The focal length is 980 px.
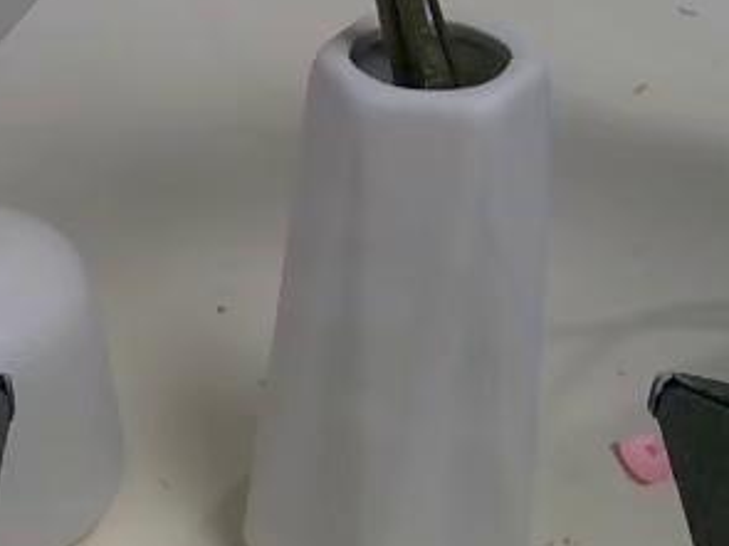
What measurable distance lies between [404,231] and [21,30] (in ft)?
1.30

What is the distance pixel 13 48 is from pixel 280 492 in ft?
1.16

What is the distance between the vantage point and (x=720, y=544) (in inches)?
3.73

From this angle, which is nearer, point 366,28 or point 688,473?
point 688,473

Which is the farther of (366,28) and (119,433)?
(119,433)

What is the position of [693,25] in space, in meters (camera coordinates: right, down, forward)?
(0.168, -0.127, 0.539)

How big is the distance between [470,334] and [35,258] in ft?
0.33

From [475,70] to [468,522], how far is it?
0.352 ft

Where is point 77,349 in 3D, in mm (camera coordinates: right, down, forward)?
(-70, 19, 233)

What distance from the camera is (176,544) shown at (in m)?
0.26

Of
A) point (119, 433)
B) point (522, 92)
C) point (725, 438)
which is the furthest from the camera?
point (119, 433)

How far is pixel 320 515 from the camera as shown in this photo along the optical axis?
0.750 feet

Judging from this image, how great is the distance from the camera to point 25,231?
223 millimetres

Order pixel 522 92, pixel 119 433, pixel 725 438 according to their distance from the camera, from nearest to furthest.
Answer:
pixel 725 438, pixel 522 92, pixel 119 433

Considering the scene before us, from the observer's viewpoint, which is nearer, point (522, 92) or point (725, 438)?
point (725, 438)

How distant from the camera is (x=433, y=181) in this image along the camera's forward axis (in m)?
0.18

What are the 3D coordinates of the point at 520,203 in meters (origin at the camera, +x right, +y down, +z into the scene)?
(0.029, -0.013, 0.192)

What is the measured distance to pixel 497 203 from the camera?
189 mm

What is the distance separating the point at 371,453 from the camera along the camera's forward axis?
0.22m

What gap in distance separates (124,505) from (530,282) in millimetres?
138

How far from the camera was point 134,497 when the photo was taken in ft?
0.90

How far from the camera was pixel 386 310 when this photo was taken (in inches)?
7.87

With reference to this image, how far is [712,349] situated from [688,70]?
0.20m
